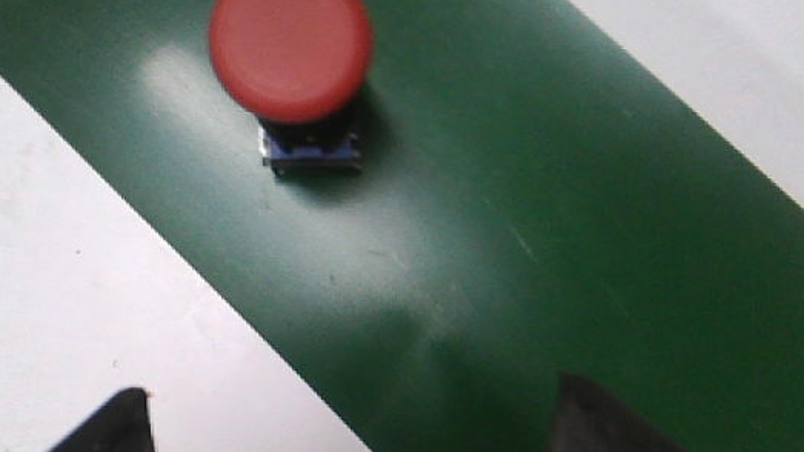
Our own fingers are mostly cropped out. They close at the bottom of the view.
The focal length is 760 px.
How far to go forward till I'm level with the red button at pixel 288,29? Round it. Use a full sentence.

The fingertips would draw level with the red button at pixel 288,29 after a forward move of 8 centimetres.

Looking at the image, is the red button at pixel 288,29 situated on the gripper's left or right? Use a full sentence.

To line up with the red button at pixel 288,29, the gripper must shift left.

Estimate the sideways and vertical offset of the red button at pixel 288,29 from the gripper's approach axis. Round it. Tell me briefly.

Go 2 centimetres left and 5 centimetres up.

